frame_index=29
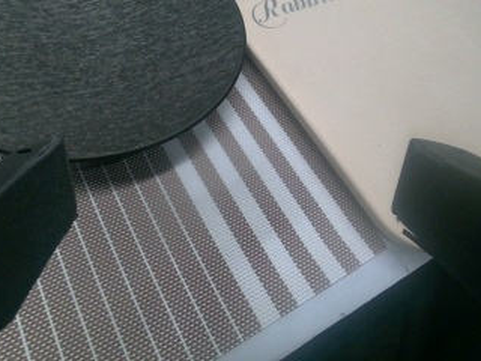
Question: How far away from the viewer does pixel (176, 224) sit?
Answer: 7.1 inches

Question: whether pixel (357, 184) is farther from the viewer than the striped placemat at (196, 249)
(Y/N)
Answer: Y

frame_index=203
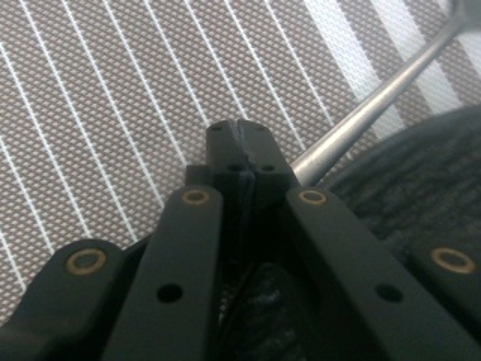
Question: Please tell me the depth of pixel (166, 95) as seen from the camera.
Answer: 4.3 inches

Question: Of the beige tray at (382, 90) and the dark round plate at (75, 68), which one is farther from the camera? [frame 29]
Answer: the beige tray

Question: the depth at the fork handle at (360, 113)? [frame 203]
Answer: 4.6 inches

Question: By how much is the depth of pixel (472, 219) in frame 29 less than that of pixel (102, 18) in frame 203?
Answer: 1.4 inches

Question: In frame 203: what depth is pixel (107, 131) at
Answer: 4.2 inches

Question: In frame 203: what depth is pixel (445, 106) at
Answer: 4.8 inches

